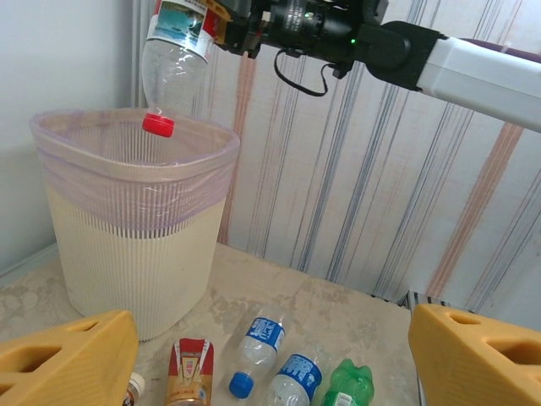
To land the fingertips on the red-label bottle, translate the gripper 9.8 cm left, 4.0 cm up and 28.8 cm forward.
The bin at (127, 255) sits 38.2 cm from the gripper's fingertips.
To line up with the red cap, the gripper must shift left.
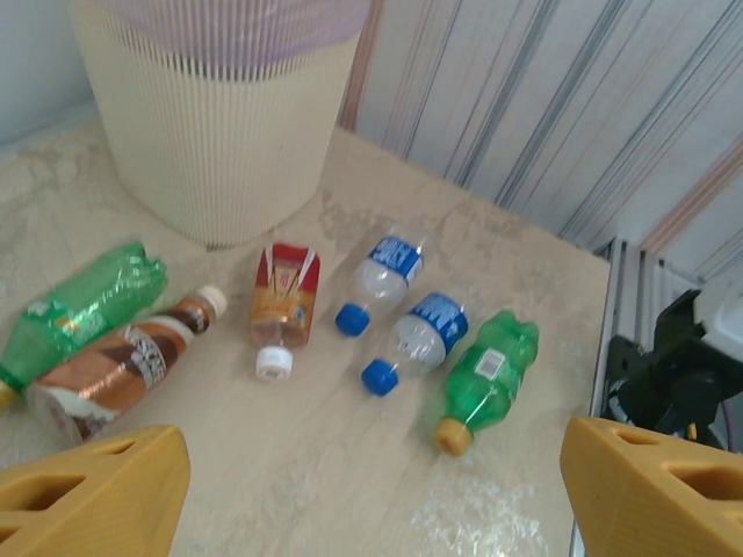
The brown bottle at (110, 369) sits 29.5 cm from the gripper's fingertips.
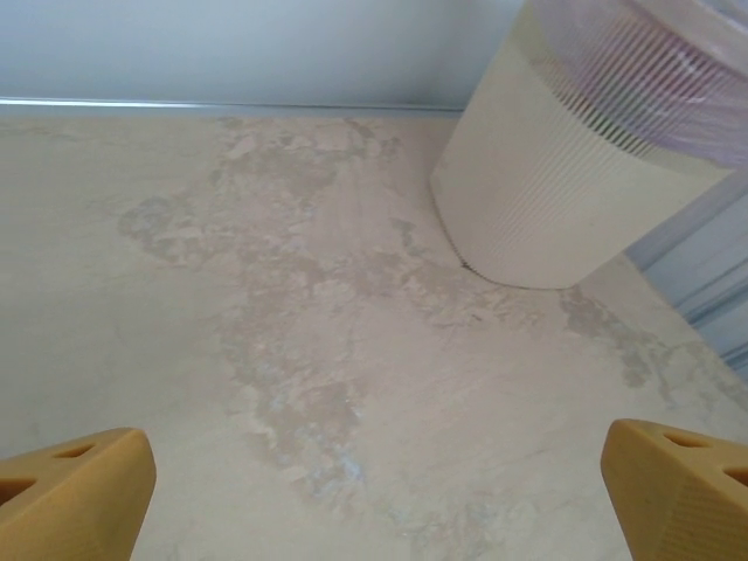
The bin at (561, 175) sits 38.8 cm from the gripper's fingertips.
